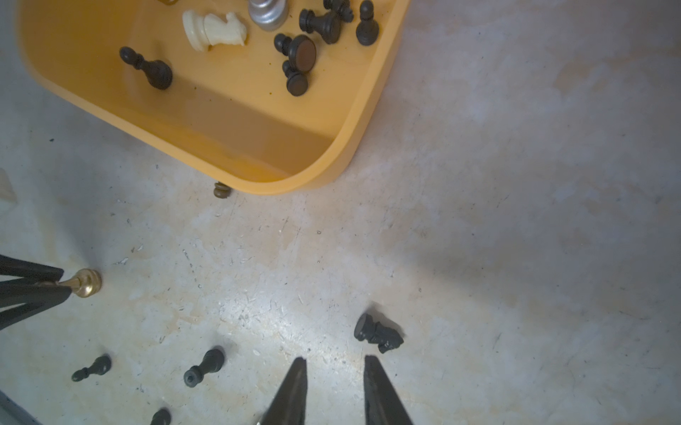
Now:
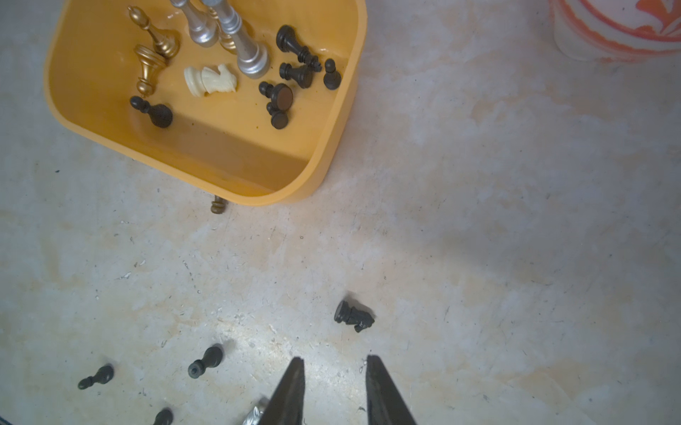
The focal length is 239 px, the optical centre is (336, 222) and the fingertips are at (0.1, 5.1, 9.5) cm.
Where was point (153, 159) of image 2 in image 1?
[146, 133]
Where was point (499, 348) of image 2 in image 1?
[564, 392]
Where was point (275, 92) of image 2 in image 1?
[293, 48]
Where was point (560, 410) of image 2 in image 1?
out of view
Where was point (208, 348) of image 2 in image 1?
[209, 350]
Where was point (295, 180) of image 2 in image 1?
[315, 164]
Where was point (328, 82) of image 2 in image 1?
[361, 35]
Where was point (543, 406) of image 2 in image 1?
out of view
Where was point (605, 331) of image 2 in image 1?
out of view
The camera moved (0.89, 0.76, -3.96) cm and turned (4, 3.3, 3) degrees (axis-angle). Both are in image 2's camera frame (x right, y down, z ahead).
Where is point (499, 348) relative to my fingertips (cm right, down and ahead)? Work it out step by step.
Same point in image 1: (564, 392)
Lens distortion: small
Without the rotation = (564, 392) rotated by (-4, -3.3, -3) degrees = (558, 396)
Shift in x = 558 - 499 = 59 px
Pixels from centre = 558 - 336 = 222 px
Depth = (focal length × move right - pixels from centre × move ahead) / shift = (239 × 0.89 - 222 × (-3.96)) / 59 = (212.71 - (-879.12)) / 59 = 1091.83 / 59 = 18.5 cm
Right of the camera ≈ 12.6 cm
Down from the camera ≈ 9.1 cm
From the fingertips = (right, down, depth) - fingertips = (12.6, 9.1, 18.5) - (0.1, 5.1, 9.5) = (12.5, 4.0, 9.0) cm
If I closed now, would that point be between the fingertips? no
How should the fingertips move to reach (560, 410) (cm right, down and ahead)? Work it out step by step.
Same point in image 1: out of view, so can't triangulate
Depth ≈ 17.8 cm
Right of the camera ≈ 16.8 cm
Down from the camera ≈ 13.1 cm
From the fingertips = (right, down, depth) - fingertips = (16.8, 13.1, 17.8) - (0.1, 5.1, 9.5) = (16.7, 8.0, 8.3) cm
If I closed now, would that point be between the fingertips? no
